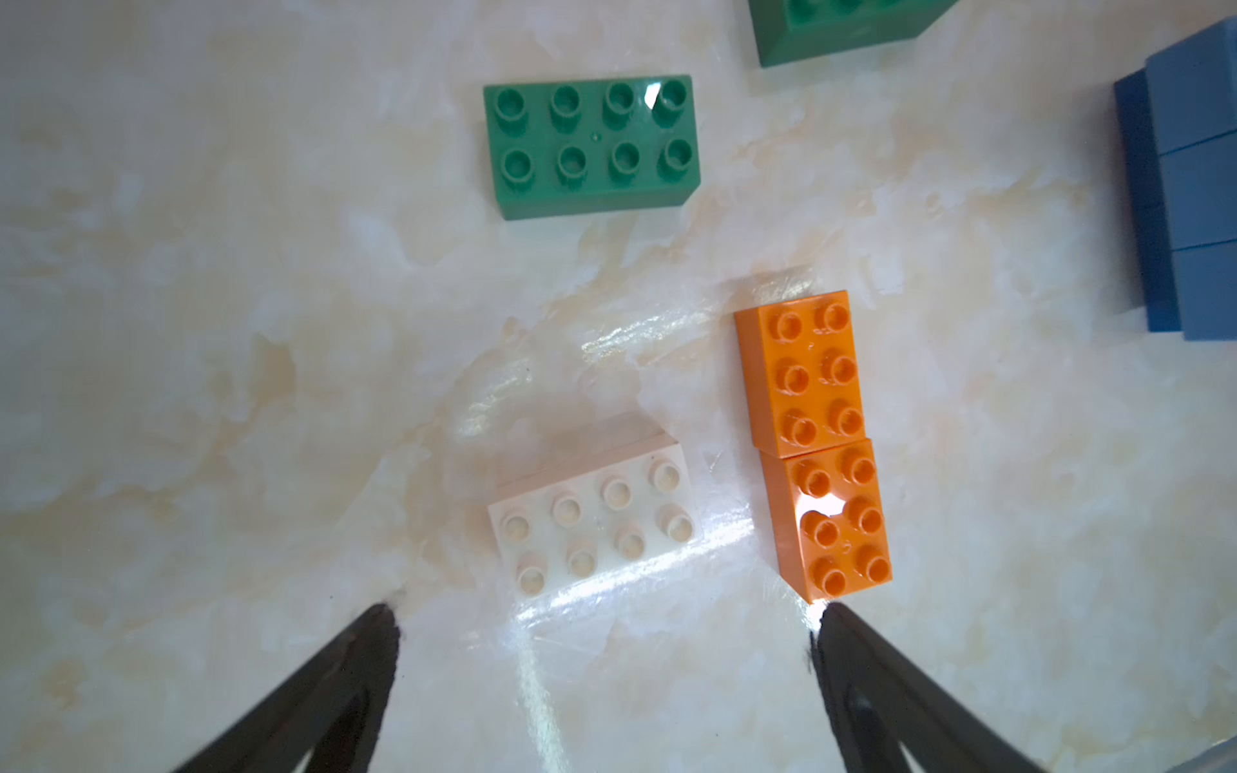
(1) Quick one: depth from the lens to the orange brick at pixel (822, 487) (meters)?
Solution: About 0.147 m.
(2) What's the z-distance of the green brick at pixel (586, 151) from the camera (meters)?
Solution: Around 0.129 m.
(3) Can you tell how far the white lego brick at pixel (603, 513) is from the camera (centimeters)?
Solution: Its depth is about 14.1 cm.
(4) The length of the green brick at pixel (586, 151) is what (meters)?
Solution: Probably 0.064 m.
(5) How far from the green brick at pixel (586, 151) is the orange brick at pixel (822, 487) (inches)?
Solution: ~5.0 in
